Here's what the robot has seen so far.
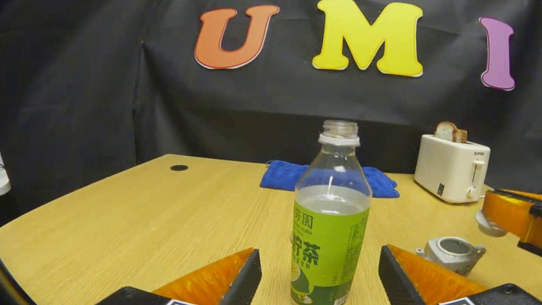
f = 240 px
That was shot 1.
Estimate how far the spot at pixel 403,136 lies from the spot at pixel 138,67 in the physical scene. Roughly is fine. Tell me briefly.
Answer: Somewhere around 994 mm.
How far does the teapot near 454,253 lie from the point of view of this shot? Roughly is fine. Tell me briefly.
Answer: About 175 mm from the camera.
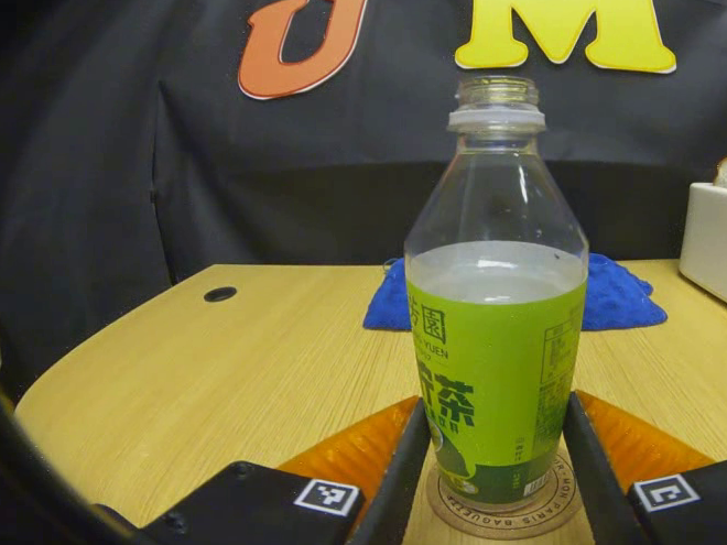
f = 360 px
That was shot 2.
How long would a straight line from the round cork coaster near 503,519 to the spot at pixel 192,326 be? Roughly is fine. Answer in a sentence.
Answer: I'd say 406 mm.
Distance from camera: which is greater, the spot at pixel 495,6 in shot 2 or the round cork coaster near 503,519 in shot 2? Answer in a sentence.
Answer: That would be the spot at pixel 495,6 in shot 2.
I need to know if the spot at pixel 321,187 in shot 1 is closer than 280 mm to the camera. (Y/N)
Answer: Y
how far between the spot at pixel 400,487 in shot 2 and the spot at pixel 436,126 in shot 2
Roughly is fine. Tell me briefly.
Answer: Roughly 480 mm in a straight line.
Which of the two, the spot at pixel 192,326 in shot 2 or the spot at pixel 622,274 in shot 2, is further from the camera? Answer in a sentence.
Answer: The spot at pixel 192,326 in shot 2 sits farther back.
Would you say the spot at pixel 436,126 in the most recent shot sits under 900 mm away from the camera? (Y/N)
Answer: Y
